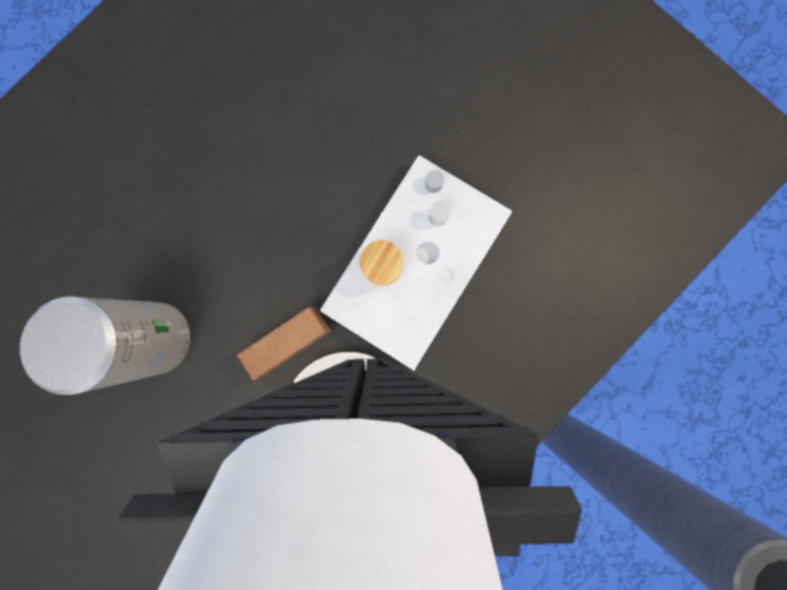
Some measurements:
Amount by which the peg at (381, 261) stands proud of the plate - 3 cm
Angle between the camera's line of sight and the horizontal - 86°
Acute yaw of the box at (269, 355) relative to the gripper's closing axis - 33°
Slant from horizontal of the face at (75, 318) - 0°
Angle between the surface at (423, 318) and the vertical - 90°
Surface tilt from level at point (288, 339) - 0°
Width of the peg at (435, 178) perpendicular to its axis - 2 cm
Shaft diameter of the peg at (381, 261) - 4 cm
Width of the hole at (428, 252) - 2 cm
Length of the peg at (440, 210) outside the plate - 2 cm
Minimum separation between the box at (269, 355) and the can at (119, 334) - 6 cm
